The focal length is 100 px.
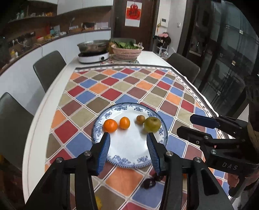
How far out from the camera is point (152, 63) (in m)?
0.718

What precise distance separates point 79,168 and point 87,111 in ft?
0.945

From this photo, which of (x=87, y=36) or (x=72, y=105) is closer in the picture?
(x=72, y=105)

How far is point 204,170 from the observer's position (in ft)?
0.175

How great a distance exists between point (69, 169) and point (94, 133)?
20.1cm

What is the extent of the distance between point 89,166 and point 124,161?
16.9 cm

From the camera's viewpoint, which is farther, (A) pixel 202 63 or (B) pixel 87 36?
(B) pixel 87 36

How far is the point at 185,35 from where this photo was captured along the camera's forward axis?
1.201 meters

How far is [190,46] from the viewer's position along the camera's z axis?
1334 mm

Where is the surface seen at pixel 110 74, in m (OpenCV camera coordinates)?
(-0.098, -0.196, 0.518)

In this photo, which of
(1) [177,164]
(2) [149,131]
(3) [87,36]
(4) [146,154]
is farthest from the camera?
(3) [87,36]

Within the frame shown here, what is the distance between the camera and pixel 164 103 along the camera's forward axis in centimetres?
38.9

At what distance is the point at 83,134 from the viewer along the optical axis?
26.6 cm

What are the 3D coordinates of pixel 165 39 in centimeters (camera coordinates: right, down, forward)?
(76.6, -145.3, 155.0)

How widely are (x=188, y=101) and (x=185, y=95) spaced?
50mm

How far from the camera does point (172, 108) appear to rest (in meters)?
0.371

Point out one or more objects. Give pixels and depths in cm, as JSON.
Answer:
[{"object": "small brown fruit", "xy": [140, 119], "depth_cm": 29.5}, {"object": "larger green pear-like fruit", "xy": [152, 124], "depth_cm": 26.0}]

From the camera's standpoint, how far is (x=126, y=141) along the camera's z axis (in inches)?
10.38
